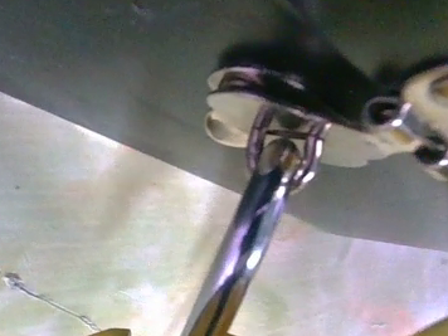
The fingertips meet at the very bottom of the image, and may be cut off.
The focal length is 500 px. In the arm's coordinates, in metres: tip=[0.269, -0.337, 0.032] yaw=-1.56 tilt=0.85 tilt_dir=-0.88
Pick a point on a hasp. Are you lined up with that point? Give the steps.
Hasp: pixel (277, 113)
Going straight down, the gripper lands at: (105, 301)
Error right in the image ≈ -0.013 m (as if seen from straight overhead; perspective puts the point's pixel right of the landing spot)
Error up in the image ≈ 0.037 m
Image right, in the arm's axes = (cos(yaw), sin(yaw)) = (cos(-1.56), sin(-1.56)) = (0.011, -1.000)
Image up, in the arm's axes = (-sin(yaw), cos(yaw)) = (1.000, 0.011)
Move = error right * image right + error up * image up = -0.013 * (0.011, -1.000) + 0.037 * (1.000, 0.011) = (0.037, 0.013) m
Target = tip + move = (0.269, -0.337) + (0.037, 0.013) = (0.306, -0.324) m
Distance to move = sqrt(0.037^2 + 0.013^2) = 0.039 m
Lined up (within 0.02 m)? 0.039 >= 0.02, so no
